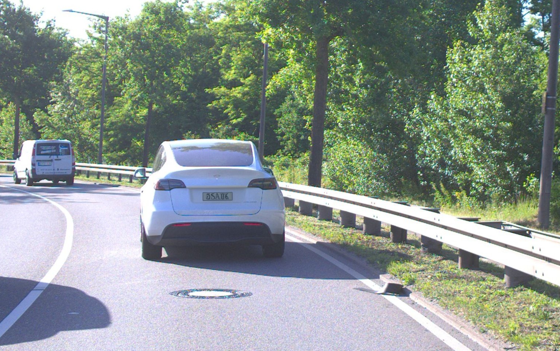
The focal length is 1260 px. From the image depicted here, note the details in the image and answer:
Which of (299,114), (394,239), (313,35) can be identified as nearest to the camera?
(394,239)

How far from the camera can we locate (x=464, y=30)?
39005 mm

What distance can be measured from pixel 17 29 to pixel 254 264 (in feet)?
192

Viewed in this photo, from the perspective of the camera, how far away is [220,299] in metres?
12.7

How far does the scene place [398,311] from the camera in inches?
460

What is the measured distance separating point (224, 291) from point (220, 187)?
271cm

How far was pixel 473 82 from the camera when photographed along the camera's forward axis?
34297mm

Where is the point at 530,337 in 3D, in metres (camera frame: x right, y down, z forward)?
(1.83, 1.18, 9.22)

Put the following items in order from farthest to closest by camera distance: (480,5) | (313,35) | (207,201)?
(480,5), (313,35), (207,201)

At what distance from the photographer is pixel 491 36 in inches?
1292

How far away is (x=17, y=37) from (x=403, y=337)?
6645cm

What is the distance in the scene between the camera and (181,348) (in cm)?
959

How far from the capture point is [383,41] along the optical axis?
85.9ft

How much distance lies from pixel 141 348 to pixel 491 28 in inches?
966

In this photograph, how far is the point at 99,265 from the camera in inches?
637

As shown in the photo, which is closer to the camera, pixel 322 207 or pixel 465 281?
pixel 465 281

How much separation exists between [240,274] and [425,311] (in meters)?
3.96

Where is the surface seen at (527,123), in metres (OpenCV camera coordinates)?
(6.53, -1.37, 33.21)

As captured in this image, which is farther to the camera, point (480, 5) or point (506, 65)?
point (480, 5)

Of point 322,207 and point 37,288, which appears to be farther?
point 322,207

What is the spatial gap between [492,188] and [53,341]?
2381 centimetres

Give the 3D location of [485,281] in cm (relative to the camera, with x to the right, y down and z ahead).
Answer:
(209, 107, 1277)

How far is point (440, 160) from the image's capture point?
35394mm
